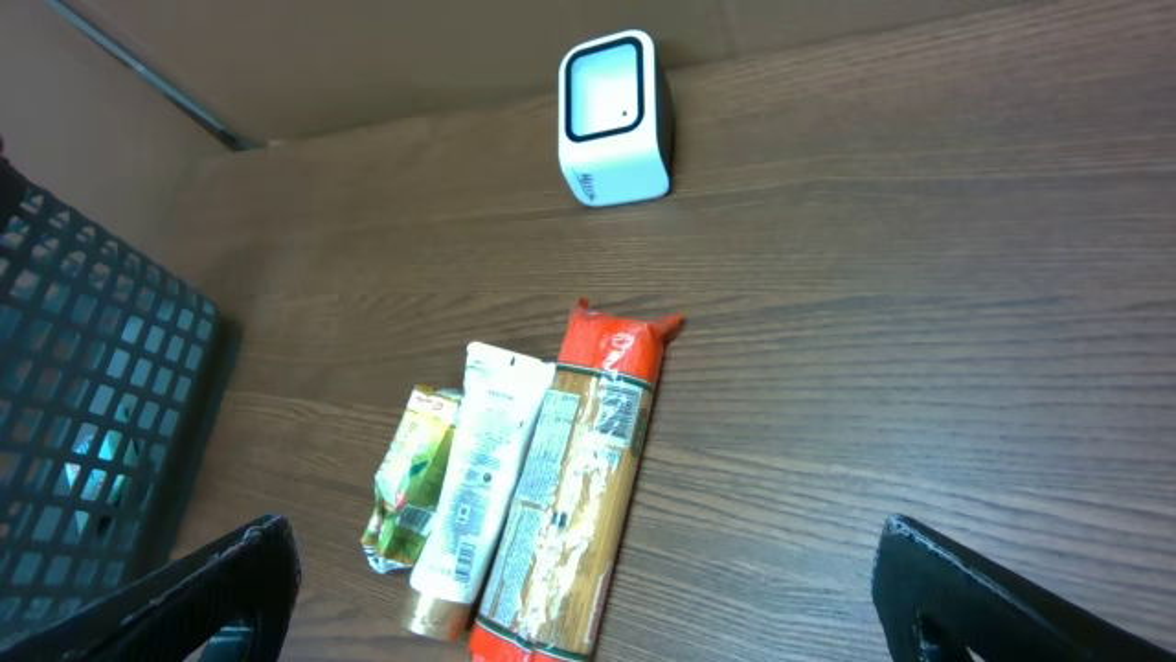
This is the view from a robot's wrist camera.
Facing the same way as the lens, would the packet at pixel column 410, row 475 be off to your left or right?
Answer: Left.
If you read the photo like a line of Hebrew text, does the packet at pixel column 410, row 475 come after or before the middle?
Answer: After.
